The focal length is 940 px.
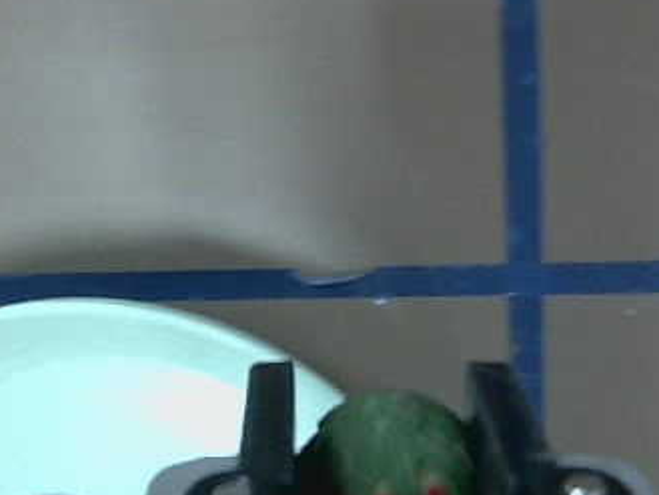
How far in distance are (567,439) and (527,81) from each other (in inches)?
4.26

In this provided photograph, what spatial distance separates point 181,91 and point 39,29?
0.133ft

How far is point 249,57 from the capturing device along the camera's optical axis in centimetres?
24.1

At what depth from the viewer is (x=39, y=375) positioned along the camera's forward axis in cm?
27.4

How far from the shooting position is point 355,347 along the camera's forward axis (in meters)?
0.272

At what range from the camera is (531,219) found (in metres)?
0.253

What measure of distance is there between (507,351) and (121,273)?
11.2 cm

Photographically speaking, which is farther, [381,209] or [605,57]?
[381,209]

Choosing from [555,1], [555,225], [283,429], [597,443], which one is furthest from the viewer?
[597,443]

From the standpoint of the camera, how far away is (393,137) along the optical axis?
0.247 meters

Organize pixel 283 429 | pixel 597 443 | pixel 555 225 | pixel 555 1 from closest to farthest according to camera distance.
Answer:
pixel 283 429, pixel 555 1, pixel 555 225, pixel 597 443

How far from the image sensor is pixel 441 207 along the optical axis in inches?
9.97

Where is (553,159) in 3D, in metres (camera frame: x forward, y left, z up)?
(0.245, -0.059, 0.023)

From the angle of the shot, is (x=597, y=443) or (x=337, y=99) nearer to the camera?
(x=337, y=99)

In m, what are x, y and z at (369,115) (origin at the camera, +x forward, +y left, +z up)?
(0.245, -0.011, 0.035)

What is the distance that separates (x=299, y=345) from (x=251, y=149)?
6.0 cm

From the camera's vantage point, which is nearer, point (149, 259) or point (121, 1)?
point (121, 1)

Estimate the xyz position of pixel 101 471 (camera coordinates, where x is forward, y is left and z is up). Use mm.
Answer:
(290, 70, -68)

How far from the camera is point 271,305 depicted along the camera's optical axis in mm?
269

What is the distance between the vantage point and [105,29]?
0.793 ft

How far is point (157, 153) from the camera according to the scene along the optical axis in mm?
254

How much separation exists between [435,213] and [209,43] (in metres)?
0.075
